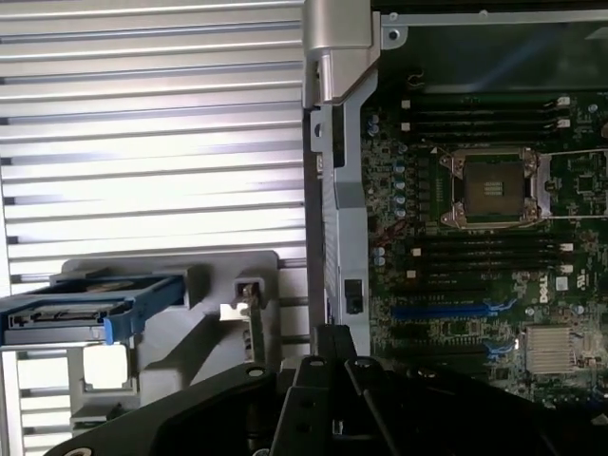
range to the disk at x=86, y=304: 24.8 centimetres
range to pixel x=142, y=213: 37.9 centimetres
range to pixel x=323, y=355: 13.4 centimetres
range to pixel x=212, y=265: 37.9 centimetres
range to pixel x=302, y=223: 38.1 centimetres
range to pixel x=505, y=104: 35.3 centimetres
